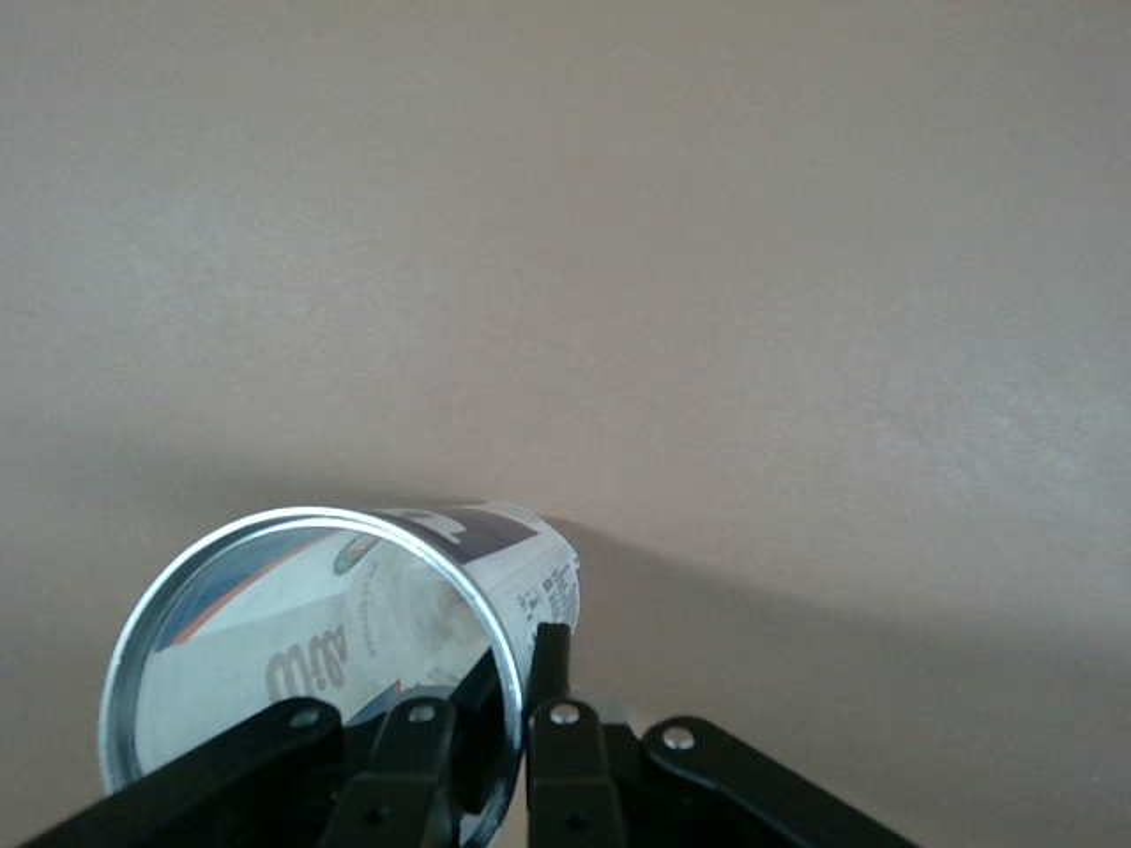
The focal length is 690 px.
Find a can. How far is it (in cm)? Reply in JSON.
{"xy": [347, 608], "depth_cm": 20.0}
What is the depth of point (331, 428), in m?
0.344
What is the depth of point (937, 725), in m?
0.317
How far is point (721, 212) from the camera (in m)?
0.331
